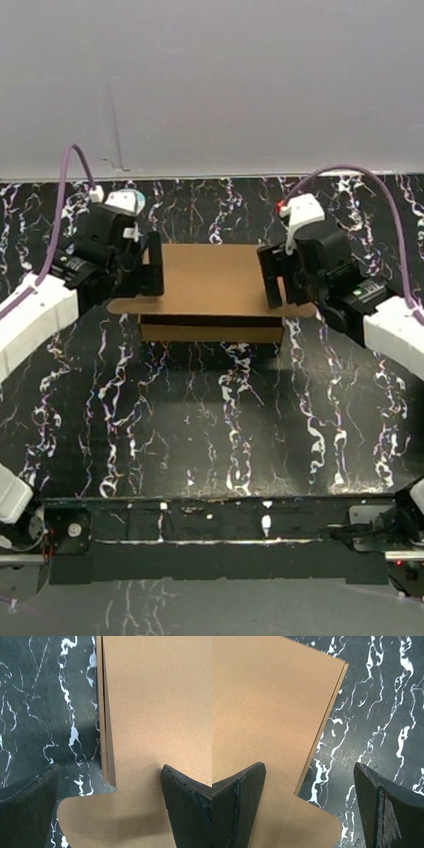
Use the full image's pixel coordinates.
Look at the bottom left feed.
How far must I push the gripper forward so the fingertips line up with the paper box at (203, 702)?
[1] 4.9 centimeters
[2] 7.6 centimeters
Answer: 2
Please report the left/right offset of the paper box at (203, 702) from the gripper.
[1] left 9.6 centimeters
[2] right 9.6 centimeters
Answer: 2
